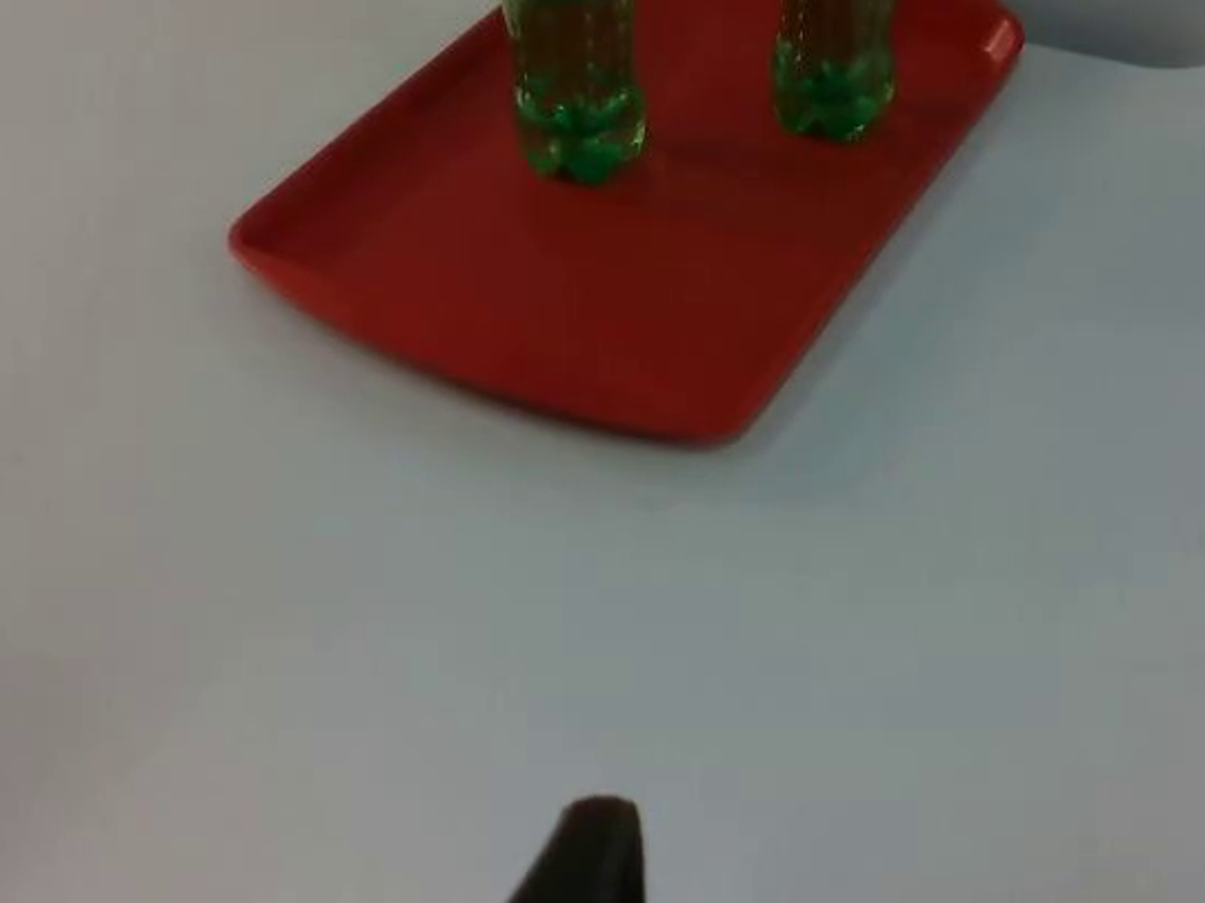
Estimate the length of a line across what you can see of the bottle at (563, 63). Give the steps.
Real size: about 5.3 cm
Endpoints: (515, 67), (633, 59)
Size in the image = sqrt((633 - 515)^2 + (67 - 59)^2) = 118 px
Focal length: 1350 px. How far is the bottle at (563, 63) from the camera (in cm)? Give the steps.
Distance from the camera = focal length * real size / size in the image = 1350 * 5.3 / 118 = 60.6 cm
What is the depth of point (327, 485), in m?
0.526
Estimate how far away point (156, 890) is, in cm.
41.8
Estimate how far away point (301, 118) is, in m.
0.686
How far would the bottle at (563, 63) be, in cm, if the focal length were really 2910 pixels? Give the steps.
Distance from the camera = focal length * real size / size in the image = 2910 * 5.3 / 118 = 130.7 cm
